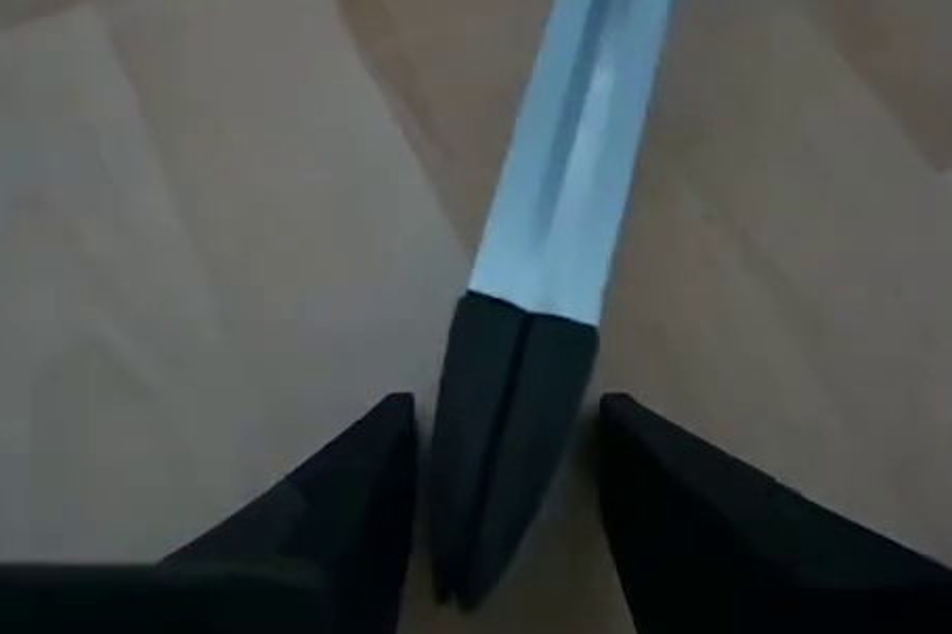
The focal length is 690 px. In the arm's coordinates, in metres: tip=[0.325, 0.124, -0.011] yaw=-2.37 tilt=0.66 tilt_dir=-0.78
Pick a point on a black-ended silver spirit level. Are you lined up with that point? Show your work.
Black-ended silver spirit level: at (548, 231)
Where the gripper would land if it went straight down: (505, 414)
Offset right in the image ≈ 0.005 m
Offset up in the image ≈ 0.021 m
Image right, in the arm's axes = (cos(yaw), sin(yaw)) = (cos(-2.37), sin(-2.37)) = (-0.717, -0.697)
Image up, in the arm's axes = (-sin(yaw), cos(yaw)) = (0.697, -0.717)
Move = offset right × image right + offset up × image up = 0.005 × (-0.717, -0.697) + 0.021 × (0.697, -0.717) = (0.011, -0.019) m
Target = tip + move = (0.325, 0.124) + (0.011, -0.019) = (0.336, 0.105) m
Distance to move = √(0.011² + (-0.019)²) = 0.022 m
Lined up (within 0.02 m)? 0.022 ≥ 0.02, so no
